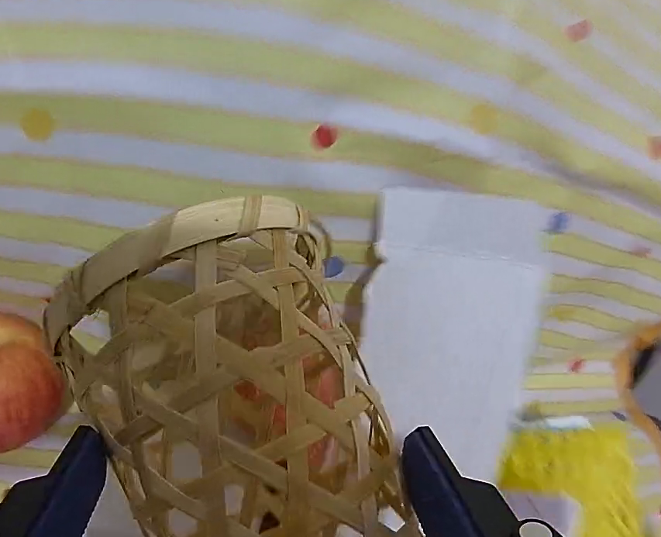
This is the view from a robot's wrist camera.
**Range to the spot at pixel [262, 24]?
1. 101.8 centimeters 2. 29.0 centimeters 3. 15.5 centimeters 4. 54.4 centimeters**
3. 15.5 centimeters

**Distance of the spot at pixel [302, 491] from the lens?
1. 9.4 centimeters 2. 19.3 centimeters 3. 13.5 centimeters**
1. 9.4 centimeters

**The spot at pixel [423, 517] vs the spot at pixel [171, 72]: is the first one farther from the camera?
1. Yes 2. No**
2. No

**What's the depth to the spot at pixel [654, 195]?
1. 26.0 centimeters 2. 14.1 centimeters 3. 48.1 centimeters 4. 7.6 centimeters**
1. 26.0 centimeters

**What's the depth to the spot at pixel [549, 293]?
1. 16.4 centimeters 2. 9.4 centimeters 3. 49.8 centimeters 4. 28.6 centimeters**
4. 28.6 centimeters

